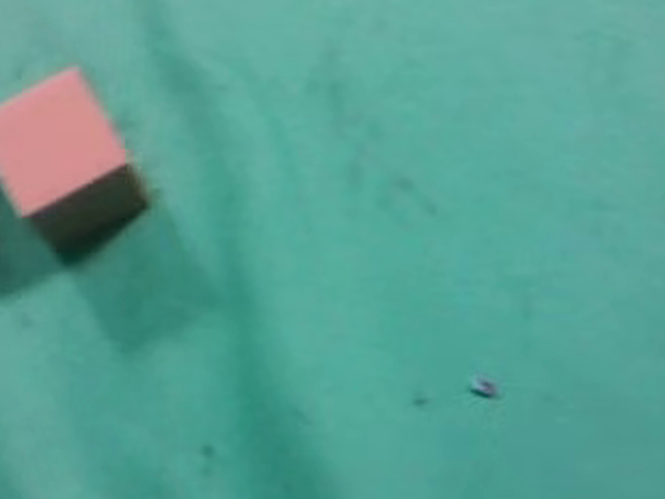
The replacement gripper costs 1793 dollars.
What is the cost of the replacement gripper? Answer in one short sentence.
The replacement gripper costs 1793 dollars.

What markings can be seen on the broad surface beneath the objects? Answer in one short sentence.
It has faint dark smudges and small specks.

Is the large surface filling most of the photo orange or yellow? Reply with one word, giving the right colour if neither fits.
Green

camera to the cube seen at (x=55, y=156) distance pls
26.9 cm

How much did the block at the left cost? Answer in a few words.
Can't tell from the photo.

